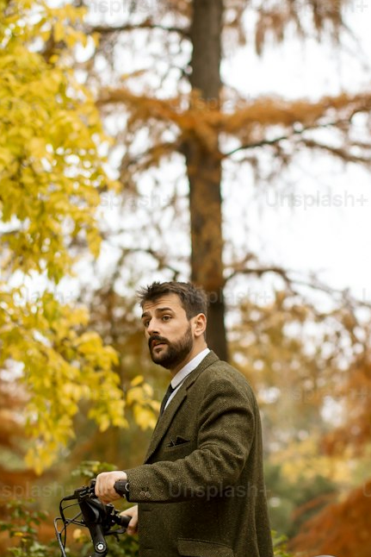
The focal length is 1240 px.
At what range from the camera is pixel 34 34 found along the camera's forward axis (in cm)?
781

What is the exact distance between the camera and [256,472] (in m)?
3.93

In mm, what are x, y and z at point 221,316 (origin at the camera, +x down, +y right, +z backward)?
(370, 347, -11955)

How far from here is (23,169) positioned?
7390 mm

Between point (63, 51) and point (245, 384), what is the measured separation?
331 inches

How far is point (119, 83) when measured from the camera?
12228 millimetres

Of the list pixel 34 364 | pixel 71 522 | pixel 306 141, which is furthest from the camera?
pixel 306 141

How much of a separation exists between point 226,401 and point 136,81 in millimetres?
9265

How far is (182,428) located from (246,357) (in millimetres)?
8808

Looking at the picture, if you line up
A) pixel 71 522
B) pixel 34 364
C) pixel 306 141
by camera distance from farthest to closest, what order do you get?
pixel 306 141
pixel 34 364
pixel 71 522

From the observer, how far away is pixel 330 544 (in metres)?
13.4

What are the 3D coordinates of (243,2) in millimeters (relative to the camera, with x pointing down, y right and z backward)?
(-3094, 646, -14127)

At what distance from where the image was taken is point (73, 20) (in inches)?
341

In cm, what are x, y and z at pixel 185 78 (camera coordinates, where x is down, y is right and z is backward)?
(-211, 0, -1330)

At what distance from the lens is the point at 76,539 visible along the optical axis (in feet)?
17.4

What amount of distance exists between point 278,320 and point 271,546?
835cm

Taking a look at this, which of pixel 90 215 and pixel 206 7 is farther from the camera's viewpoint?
pixel 206 7

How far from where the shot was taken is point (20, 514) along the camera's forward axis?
555 cm

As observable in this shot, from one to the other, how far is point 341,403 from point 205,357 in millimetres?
9307

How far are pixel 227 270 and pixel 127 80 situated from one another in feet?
7.06

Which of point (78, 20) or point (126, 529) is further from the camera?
point (78, 20)

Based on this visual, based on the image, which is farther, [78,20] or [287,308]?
[287,308]

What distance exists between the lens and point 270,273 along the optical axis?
480 inches
